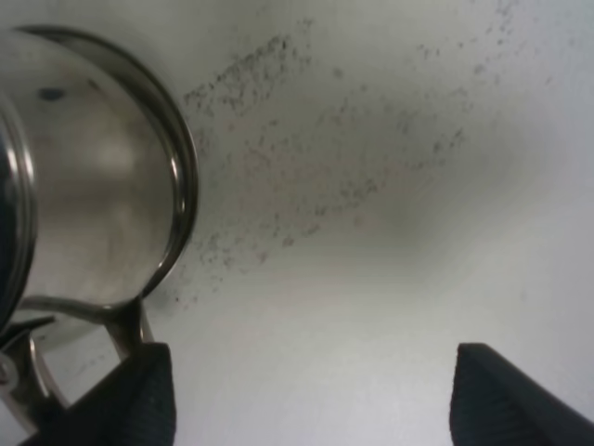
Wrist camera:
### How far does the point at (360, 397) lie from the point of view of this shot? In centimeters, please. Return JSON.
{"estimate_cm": 18.9}

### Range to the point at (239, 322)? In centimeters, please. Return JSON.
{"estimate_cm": 18.9}

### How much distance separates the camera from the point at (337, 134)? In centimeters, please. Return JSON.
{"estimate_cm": 17.9}

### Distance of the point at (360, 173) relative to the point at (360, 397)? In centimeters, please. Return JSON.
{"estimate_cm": 7.5}

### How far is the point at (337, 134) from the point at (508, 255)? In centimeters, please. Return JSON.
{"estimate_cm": 6.6}

